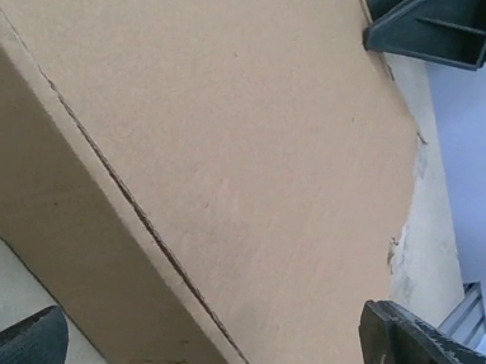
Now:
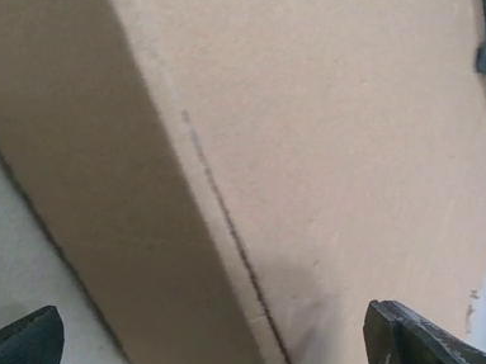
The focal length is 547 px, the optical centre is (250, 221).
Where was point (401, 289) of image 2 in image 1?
[309, 233]
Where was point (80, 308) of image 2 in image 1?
[30, 280]
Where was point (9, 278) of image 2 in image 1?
out of view
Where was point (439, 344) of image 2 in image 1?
on the gripper
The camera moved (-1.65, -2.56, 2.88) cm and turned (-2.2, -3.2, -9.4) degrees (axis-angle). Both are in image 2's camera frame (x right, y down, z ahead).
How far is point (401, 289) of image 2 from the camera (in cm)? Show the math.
Same point in image 1: (309, 233)
Lens distortion: small
With the camera's turn undone = (309, 233) rotated by (2.2, 3.2, 9.4) degrees = (339, 224)
Disparity in y = 224 - 289 = -65 px
Pixels from centre = 224 - 221 = 3 px
Depth = (focal length * move down - pixels from centre * move ahead) / disparity = (547 * (-2.56) - 3 * 2.88) / (-65) = (-1400.32 - 8.64) / (-65) = -1408.96 / (-65) = 21.7 cm
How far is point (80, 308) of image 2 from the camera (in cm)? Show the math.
Same point in image 1: (30, 280)
Lens distortion: small
With the camera's turn undone = (30, 280) rotated by (2.2, 3.2, 9.4) degrees = (60, 225)
Disparity in y = 225 - 308 = -83 px
Pixels from centre = 225 - 221 = 4 px
Depth = (focal length * move down - pixels from centre * move ahead) / disparity = (547 * (-2.56) - 4 * 2.88) / (-83) = (-1400.32 - 11.52) / (-83) = -1411.84 / (-83) = 17.0 cm
